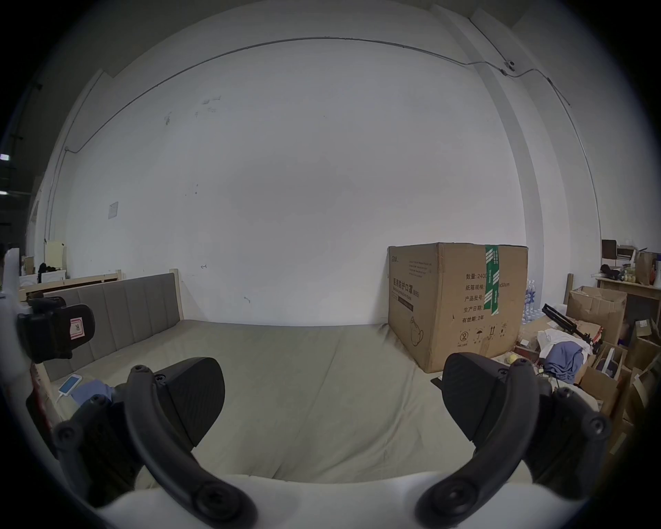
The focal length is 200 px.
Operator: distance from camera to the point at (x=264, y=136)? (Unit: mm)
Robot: 1152
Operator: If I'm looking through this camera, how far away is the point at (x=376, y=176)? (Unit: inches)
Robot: 46.4
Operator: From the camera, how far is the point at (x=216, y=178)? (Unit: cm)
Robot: 116.1
